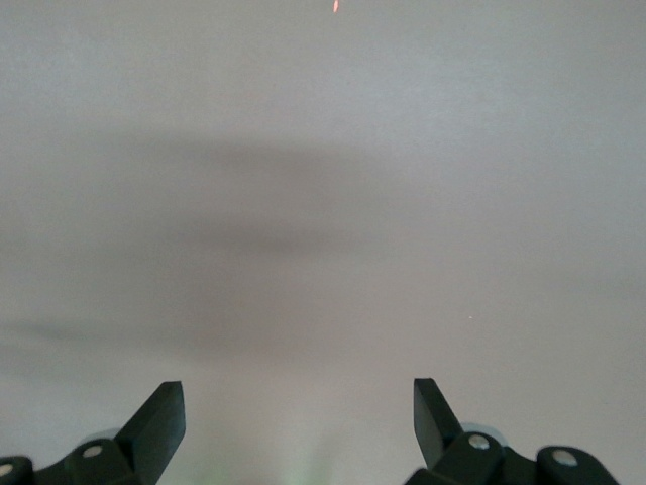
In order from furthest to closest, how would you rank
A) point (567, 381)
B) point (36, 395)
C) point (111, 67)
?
point (36, 395)
point (567, 381)
point (111, 67)

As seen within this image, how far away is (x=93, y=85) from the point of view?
0.46 metres

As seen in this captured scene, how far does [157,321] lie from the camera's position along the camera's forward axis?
0.55 meters

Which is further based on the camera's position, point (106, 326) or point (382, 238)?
point (106, 326)

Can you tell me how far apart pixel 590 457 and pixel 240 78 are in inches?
18.27

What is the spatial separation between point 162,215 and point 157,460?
42.5 centimetres

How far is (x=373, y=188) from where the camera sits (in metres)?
0.48

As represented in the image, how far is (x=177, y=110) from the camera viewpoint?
0.47m

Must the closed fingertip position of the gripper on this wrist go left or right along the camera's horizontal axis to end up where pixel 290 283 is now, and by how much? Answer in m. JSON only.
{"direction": "left", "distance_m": 0.037}

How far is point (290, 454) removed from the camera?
23.93 inches

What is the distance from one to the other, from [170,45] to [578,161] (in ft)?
1.63

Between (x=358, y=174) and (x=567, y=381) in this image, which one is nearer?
(x=358, y=174)

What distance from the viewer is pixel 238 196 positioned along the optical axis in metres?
0.49

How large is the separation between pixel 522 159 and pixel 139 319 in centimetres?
54.8

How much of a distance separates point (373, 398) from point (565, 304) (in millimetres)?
293

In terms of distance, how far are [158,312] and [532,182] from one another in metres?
0.52

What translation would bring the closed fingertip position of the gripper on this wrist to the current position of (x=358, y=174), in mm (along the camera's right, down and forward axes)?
(51, -145, 315)

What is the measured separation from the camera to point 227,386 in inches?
22.71

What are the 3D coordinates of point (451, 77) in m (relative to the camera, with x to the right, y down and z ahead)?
(0.143, -0.189, 0.441)

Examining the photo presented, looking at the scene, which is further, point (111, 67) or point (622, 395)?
point (622, 395)

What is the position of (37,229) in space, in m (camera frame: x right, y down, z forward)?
(-0.387, -0.019, 0.520)

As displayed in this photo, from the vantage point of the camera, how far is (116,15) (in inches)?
17.35

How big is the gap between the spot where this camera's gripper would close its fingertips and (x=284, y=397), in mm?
450

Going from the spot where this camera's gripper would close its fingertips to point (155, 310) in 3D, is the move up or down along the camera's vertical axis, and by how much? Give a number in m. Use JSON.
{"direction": "down", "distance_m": 0.034}

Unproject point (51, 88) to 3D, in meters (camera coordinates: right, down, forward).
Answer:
(-0.330, -0.188, 0.467)

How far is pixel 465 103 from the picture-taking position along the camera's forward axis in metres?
0.45

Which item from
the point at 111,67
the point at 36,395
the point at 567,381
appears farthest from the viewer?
the point at 36,395
